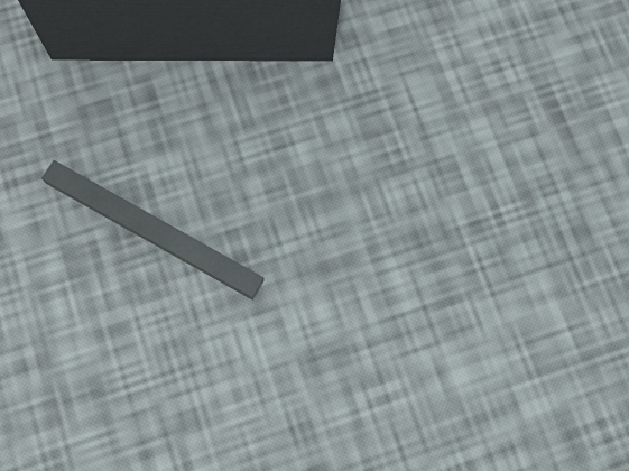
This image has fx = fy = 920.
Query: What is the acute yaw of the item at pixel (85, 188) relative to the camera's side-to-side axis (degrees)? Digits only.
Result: 29
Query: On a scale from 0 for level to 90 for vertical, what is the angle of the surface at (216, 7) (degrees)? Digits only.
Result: 90
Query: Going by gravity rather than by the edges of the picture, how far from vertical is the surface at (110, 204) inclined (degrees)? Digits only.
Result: 90
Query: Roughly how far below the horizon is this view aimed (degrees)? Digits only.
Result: 76
